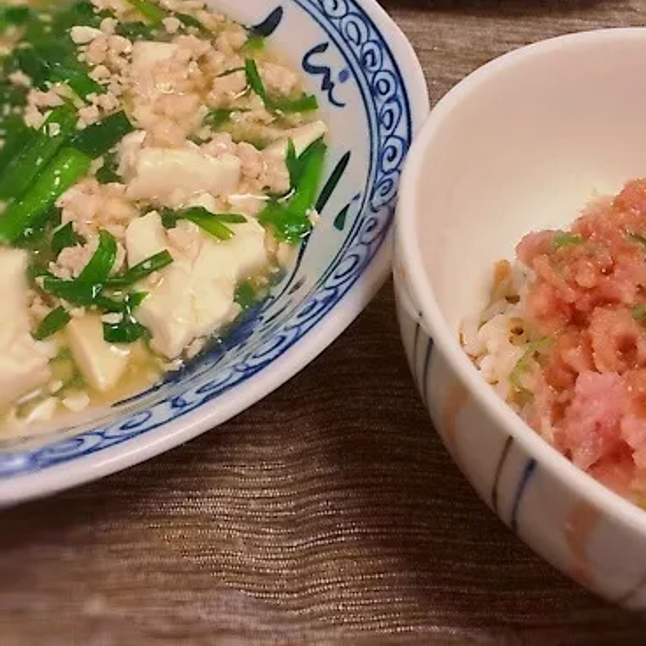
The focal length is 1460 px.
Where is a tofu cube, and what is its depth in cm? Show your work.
Position in the image: (179, 174)
Opposite edges: (125, 176), (239, 172)
Size in pixels = √((239 - 125)² + (176 - 172)²) = 114 px
Actual size ≈ 3.0 cm
Depth = focal length · actual size / size in pixels = 1460 · 3.0 / 114 = 38.4 cm
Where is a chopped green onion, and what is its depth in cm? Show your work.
Position in the image: (301, 197)
Opposite edges: (279, 237), (322, 141)
Size in pixels = √((322 - 279)² + (237 - 141)²) = 105 px
Actual size ≈ 2.8 cm
Depth = focal length · actual size / size in pixels = 1460 · 2.8 / 105 = 38.9 cm
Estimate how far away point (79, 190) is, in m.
0.39
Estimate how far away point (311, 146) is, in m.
0.41
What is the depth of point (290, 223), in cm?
38.9
